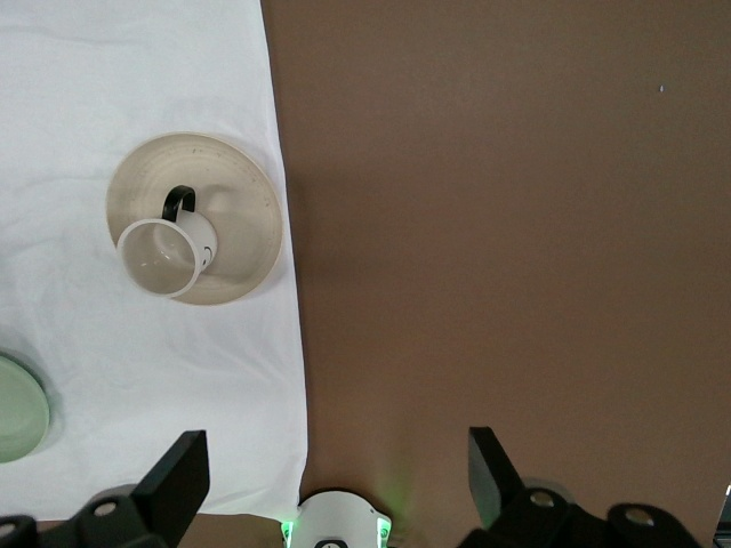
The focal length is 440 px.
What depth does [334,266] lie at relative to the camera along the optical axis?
614 millimetres

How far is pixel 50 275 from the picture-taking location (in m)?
0.614

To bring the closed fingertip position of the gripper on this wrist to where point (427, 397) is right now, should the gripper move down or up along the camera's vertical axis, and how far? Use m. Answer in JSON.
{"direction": "down", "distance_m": 0.128}

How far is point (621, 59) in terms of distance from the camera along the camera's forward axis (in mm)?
531

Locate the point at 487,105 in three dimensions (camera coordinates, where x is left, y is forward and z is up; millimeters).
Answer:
(-148, 549, 212)

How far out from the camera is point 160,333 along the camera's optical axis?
641 mm

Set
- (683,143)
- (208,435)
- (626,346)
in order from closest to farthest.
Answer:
(683,143), (626,346), (208,435)

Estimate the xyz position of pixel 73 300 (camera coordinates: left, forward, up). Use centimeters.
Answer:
(42.1, 62.6, -3.6)

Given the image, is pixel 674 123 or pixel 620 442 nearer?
pixel 674 123

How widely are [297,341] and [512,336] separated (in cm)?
31.4

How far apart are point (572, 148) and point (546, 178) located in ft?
0.157

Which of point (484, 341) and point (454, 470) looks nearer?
point (484, 341)

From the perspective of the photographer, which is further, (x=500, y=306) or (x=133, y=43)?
(x=500, y=306)

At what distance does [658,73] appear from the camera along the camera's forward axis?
536 millimetres

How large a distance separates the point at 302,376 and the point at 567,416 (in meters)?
0.419

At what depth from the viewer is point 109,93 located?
21.33 inches

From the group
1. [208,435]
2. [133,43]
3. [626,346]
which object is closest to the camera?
[133,43]

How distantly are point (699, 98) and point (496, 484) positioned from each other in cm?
63.6

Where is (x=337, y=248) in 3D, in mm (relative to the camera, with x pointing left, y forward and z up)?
(42, 606, 38)

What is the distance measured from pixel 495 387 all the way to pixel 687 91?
46.6 cm

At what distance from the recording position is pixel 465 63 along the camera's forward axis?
53.3cm

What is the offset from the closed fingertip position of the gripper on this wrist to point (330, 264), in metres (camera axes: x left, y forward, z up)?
(0.041, 0.449, 0.076)

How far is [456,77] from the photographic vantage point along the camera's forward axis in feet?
1.766

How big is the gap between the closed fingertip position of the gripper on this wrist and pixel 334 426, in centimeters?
56.2

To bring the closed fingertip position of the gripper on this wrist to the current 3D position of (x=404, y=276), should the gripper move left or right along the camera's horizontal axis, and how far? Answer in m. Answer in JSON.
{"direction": "right", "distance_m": 0.062}

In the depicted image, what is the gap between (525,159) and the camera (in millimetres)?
569

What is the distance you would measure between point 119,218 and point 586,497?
0.847 metres
